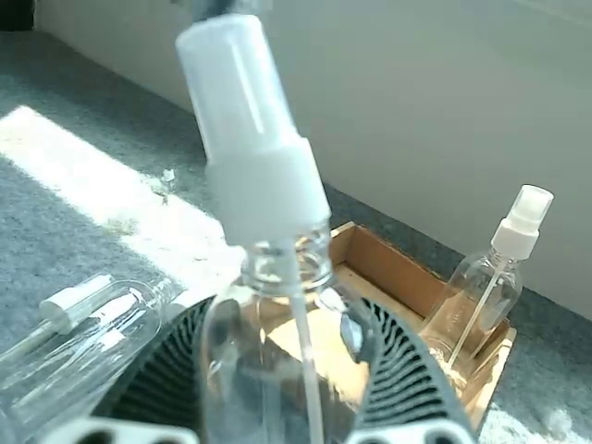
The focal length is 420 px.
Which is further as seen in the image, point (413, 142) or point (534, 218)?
point (413, 142)

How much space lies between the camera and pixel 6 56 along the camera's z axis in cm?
52.7

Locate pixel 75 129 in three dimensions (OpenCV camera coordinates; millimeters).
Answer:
(-240, -97, 435)

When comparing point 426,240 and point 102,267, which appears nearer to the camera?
point 102,267

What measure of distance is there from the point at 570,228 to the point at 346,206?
0.222 meters

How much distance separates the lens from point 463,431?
0.073 metres

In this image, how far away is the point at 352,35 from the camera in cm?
42.5

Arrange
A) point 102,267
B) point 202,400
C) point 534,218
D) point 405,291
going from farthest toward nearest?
point 405,291
point 102,267
point 534,218
point 202,400

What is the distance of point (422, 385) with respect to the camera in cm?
8.3

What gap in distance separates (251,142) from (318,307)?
0.037 meters

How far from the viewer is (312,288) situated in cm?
8.8

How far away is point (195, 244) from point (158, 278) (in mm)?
50

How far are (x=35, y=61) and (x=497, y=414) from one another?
644 millimetres

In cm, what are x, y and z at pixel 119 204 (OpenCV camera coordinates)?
(-15.7, -1.5, 35.4)

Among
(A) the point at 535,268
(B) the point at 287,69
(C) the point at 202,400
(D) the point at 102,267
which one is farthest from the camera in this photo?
(B) the point at 287,69

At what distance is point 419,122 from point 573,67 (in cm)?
13.7

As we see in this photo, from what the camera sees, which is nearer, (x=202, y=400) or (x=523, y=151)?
(x=202, y=400)

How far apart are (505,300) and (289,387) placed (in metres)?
0.225

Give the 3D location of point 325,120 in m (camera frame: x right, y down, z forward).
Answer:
(0.022, -0.116, 0.475)

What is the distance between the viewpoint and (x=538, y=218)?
0.804 feet

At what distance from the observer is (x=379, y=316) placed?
0.333 feet

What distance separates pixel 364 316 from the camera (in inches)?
3.77

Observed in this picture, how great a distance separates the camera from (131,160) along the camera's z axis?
0.417 meters
